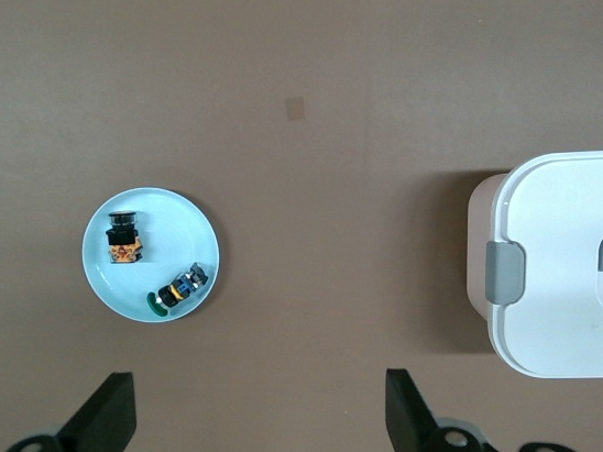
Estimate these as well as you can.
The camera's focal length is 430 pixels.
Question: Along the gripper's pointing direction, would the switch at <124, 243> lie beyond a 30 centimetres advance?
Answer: yes

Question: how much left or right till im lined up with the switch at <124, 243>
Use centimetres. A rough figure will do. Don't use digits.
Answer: twenty-one centimetres left

